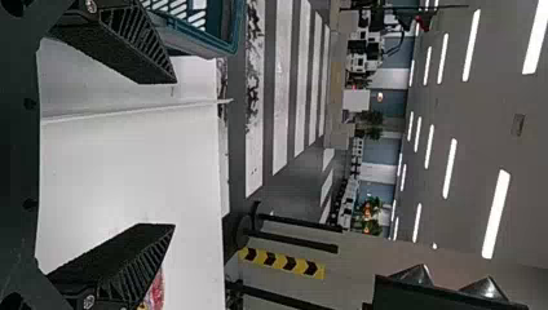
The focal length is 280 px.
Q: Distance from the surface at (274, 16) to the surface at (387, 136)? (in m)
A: 12.10 m.
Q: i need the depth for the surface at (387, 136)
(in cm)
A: 1362 cm.
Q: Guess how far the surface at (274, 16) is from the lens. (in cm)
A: 286 cm.
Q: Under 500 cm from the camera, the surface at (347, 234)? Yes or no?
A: Yes.
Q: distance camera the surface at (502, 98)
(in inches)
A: 148 in.
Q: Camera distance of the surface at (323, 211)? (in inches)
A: 314 in.
